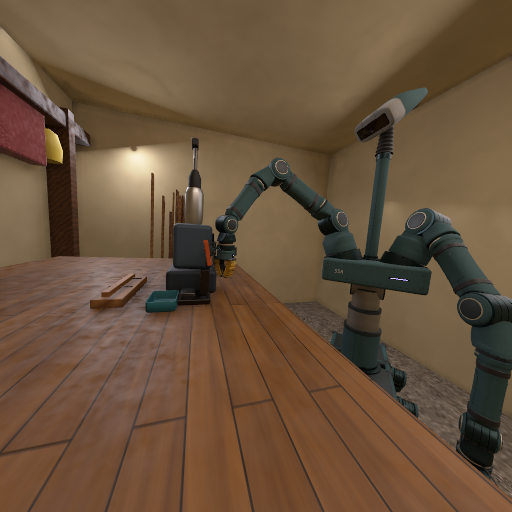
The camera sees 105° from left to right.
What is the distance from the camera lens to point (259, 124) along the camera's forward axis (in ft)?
7.704

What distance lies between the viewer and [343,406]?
0.282m

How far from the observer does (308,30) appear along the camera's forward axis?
124.4 cm

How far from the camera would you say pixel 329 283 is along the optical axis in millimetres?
3046

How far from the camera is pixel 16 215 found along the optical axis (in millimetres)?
1499

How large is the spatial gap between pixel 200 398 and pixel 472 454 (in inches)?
31.66

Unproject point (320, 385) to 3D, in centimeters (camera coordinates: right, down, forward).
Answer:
(10.5, 21.1, 31.9)

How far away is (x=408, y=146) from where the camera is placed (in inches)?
76.81

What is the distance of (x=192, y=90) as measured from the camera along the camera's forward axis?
1844mm

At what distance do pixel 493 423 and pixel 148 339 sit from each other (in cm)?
89.3

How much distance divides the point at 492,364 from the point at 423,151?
6.699ft

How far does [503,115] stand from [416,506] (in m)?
2.284

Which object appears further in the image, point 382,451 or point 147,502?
point 382,451

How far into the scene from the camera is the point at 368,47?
4.361 feet

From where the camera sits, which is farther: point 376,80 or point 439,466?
point 376,80

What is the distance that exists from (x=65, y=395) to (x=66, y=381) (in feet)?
0.107

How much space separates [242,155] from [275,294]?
210.8 cm

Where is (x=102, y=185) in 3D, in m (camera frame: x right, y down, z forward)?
(-1.799, -0.826, 2.292)

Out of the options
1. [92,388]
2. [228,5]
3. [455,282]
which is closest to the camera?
[92,388]

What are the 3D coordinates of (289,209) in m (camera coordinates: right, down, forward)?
(0.515, -0.715, 3.009)

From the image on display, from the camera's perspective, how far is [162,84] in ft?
5.876

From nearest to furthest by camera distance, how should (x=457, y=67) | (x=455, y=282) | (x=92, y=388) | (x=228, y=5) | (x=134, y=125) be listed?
(x=92, y=388) < (x=455, y=282) < (x=228, y=5) < (x=457, y=67) < (x=134, y=125)

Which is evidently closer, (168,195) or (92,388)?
(92,388)
